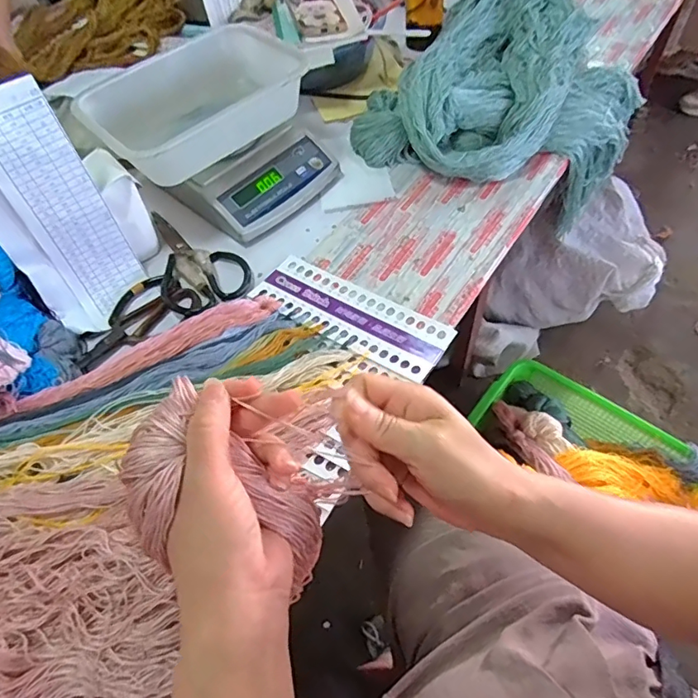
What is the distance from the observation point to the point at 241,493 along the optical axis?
0.263 meters

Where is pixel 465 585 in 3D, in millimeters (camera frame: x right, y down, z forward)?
(122, 247, 536)

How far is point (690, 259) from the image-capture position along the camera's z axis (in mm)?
1412

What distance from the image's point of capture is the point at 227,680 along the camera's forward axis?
242 millimetres

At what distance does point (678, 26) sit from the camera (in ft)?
5.440

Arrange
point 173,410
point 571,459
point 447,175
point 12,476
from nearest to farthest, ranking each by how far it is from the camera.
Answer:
point 173,410 → point 12,476 → point 447,175 → point 571,459

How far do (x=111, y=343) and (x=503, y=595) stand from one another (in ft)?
1.674

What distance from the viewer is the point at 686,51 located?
1723 mm

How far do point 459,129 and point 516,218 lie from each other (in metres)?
0.157

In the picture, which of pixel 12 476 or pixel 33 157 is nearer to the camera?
pixel 12 476

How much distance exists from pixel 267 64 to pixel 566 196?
493 mm

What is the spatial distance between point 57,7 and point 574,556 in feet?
4.502

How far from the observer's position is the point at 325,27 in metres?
0.790

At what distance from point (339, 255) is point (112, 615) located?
45.2cm

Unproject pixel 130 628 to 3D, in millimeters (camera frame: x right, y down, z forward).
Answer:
(-168, 215, 394)

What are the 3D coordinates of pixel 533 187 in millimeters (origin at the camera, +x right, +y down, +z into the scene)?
(250, -218, 692)

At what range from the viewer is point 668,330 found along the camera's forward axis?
1.281 metres

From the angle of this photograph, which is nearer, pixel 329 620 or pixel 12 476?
pixel 12 476

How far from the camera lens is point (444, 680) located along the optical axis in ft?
1.475

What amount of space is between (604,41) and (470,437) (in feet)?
2.898

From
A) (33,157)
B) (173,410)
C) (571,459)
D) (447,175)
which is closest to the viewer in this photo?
(173,410)

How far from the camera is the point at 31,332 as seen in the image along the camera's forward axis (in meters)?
0.568

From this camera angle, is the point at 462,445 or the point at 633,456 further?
the point at 633,456
